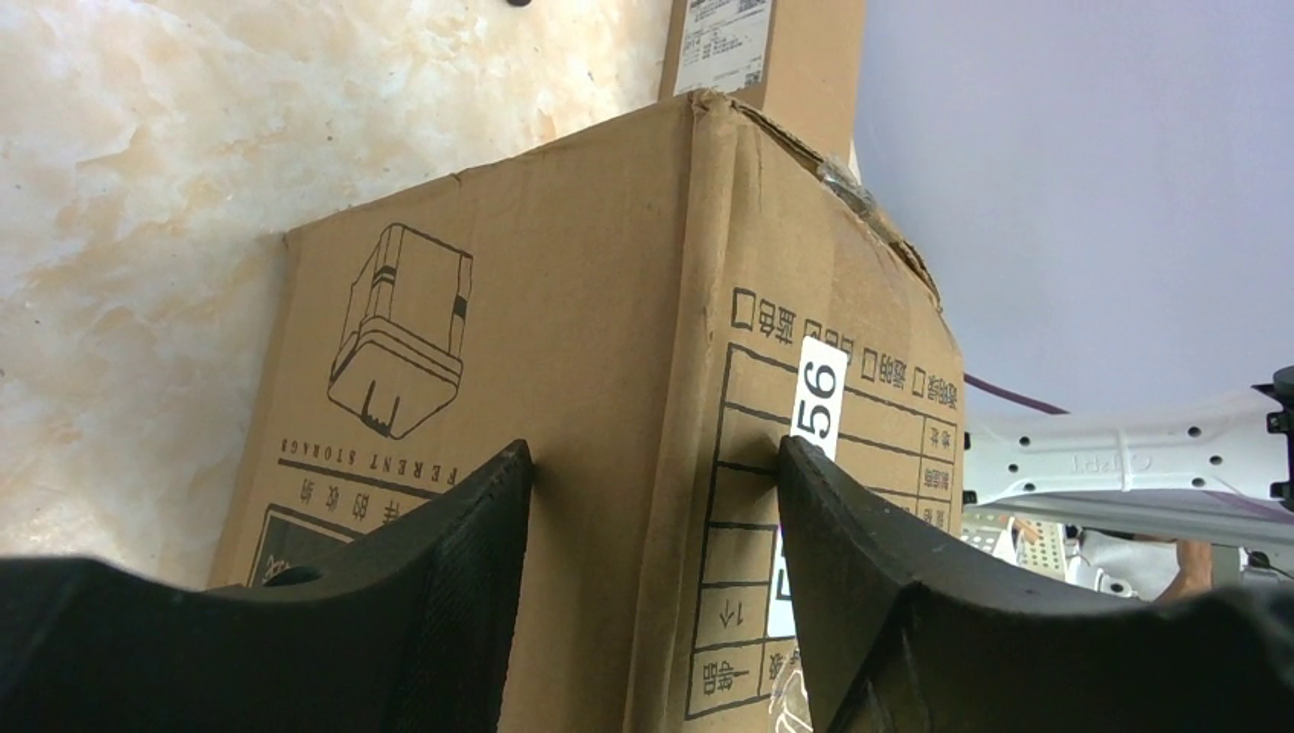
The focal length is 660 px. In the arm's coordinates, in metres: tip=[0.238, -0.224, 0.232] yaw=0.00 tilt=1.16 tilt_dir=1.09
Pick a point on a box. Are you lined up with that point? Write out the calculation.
Box: pixel (572, 298)
Going straight down, the gripper lands at: (657, 452)
Gap right in the image ≈ -0.015 m
Gap up in the image ≈ 0.035 m
Image right, in the arm's axes = (cos(yaw), sin(yaw)) = (cos(0.00), sin(0.00)) = (1.000, 0.000)
Image up, in the arm's axes = (-sin(yaw), cos(yaw)) = (0.000, 1.000)
Move = gap right × image right + gap up × image up = -0.015 × (1.000, 0.000) + 0.035 × (0.000, 1.000) = (-0.015, 0.035) m
New position = tip + move = (0.238, -0.224) + (-0.015, 0.035) = (0.223, -0.189) m
Length of the move = √((-0.015)² + 0.035²) = 0.038 m
Lined up (within 0.02 m)? 0.038 ≥ 0.02, so no
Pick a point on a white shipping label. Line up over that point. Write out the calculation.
White shipping label: pixel (739, 49)
Going straight down, the gripper lands at: (657, 452)
Gap right in the image ≈ 0.231 m
Gap up in the image ≈ 0.251 m
Image right, in the arm's axes = (cos(yaw), sin(yaw)) = (cos(0.00), sin(0.00)) = (1.000, 0.000)
Image up, in the arm's axes = (-sin(yaw), cos(yaw)) = (0.000, 1.000)
Move = gap right × image right + gap up × image up = 0.231 × (1.000, 0.000) + 0.251 × (0.000, 1.000) = (0.231, 0.251) m
New position = tip + move = (0.238, -0.224) + (0.231, 0.251) = (0.469, 0.027) m
Length of the move = √(0.231² + 0.251²) = 0.341 m
Lined up to begin with (within 0.02 m)? 0.341 ≥ 0.02, so no
